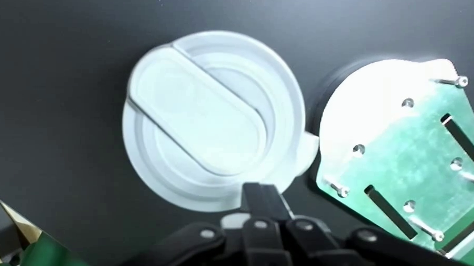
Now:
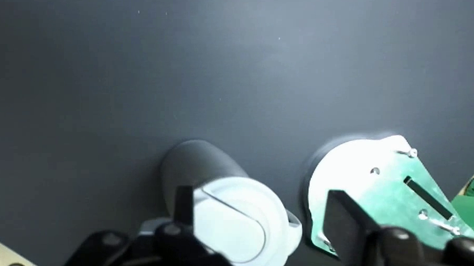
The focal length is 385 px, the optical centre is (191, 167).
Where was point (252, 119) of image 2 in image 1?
[262, 17]
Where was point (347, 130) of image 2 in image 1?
[381, 46]
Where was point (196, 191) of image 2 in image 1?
[161, 48]
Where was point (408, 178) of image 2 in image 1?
[447, 116]
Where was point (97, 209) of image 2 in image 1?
[51, 116]
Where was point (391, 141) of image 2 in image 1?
[434, 66]
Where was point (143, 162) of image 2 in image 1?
[114, 59]
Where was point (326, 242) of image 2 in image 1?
[334, 186]
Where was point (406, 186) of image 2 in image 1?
[442, 127]
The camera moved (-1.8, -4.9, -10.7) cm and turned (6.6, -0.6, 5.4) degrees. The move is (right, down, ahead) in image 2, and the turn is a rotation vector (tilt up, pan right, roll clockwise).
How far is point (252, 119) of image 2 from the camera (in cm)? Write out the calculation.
Match in image 1: (262, 17)
Lens distortion: small
Corrected for the turn = (262, 17) rotated by (-6.6, 0.6, -5.4) degrees = (252, 60)
Parallax in y = 60 - 119 = -59 px
Pixels from centre = 60 - 167 = -107 px
Depth = (focal length * move down - pixels from centre * move ahead) / parallax = (385 * (-4.9) - (-107) * (-10.7)) / (-59) = (-1886.5 - 1144.9) / (-59) = -3031.4 / (-59) = 51.4 cm
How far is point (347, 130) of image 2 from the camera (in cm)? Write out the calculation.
Match in image 1: (381, 46)
Lens distortion: small
Corrected for the turn = (381, 46) rotated by (-6.6, 0.6, -5.4) degrees = (370, 76)
Parallax in y = 76 - 130 = -54 px
Pixels from centre = 76 - 167 = -91 px
Depth = (focal length * move down - pixels from centre * move ahead) / parallax = (385 * (-4.9) - (-91) * (-10.7)) / (-54) = (-1886.5 - 973.7) / (-54) = -2860.2 / (-54) = 53.0 cm
